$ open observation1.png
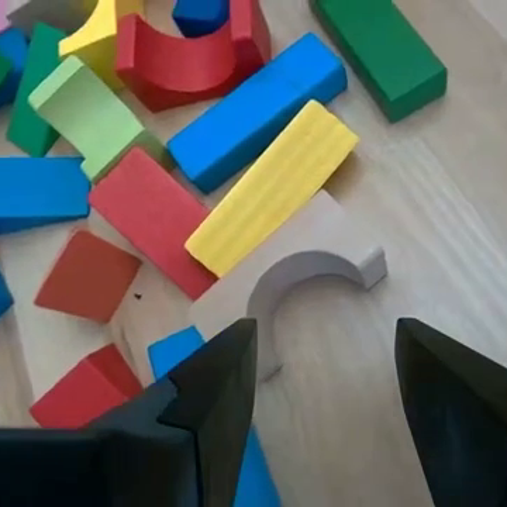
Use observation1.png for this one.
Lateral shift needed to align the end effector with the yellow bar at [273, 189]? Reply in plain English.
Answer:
To be in line with the yellow bar at [273, 189], the fingertips should slide 1.4 centimetres to the left.
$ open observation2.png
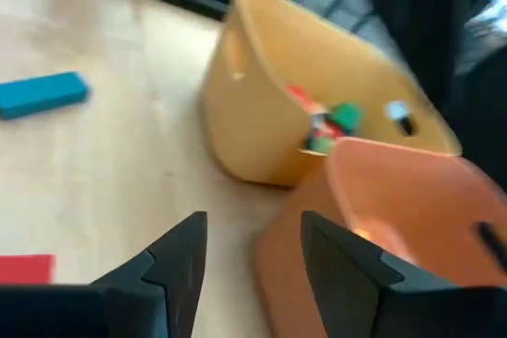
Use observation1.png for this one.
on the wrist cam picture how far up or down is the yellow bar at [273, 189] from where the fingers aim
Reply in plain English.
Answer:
In the gripper's frame, the yellow bar at [273, 189] sits relative to its pointing line, up or down, at 2.0 centimetres up.
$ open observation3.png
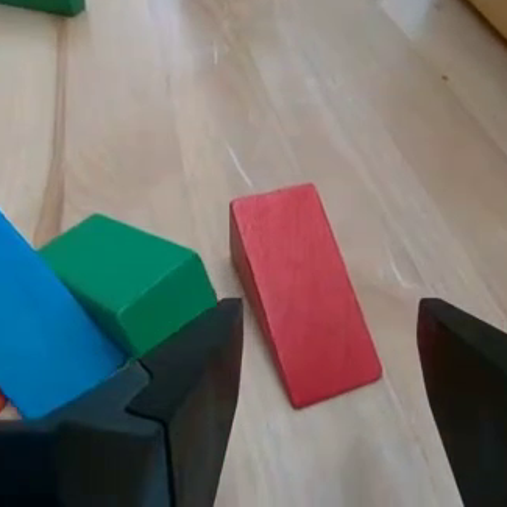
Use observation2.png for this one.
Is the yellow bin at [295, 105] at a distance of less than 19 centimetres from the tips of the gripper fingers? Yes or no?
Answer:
Yes.
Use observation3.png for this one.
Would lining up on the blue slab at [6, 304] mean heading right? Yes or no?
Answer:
No.
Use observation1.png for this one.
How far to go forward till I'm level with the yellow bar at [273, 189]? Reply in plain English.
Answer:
The gripper's remaining advance to be level with the yellow bar at [273, 189] is 6.5 centimetres.
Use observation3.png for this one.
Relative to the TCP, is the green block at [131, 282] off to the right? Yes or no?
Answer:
No.
